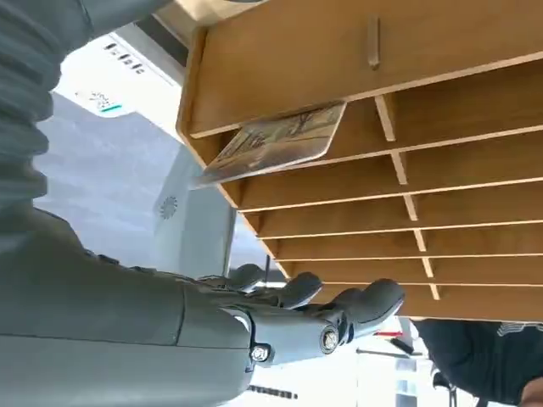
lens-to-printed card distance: 14.6 centimeters
